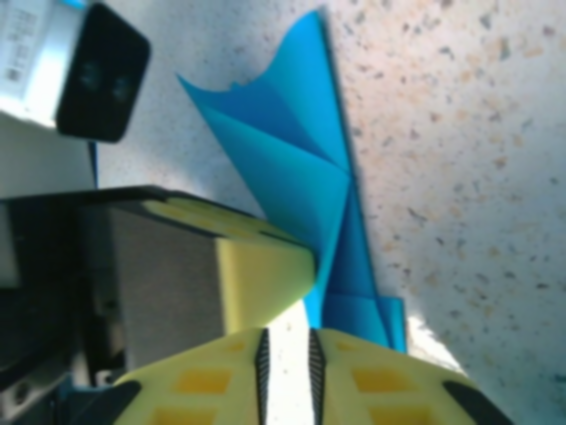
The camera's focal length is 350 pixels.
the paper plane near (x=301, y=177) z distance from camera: 13.1cm
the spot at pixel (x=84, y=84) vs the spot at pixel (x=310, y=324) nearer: the spot at pixel (x=84, y=84)
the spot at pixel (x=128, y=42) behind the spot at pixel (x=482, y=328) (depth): 3.9cm
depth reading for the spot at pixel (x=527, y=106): 7.3cm
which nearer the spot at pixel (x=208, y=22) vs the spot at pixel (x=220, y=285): the spot at pixel (x=220, y=285)
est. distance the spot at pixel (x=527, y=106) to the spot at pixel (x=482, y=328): 5.2cm
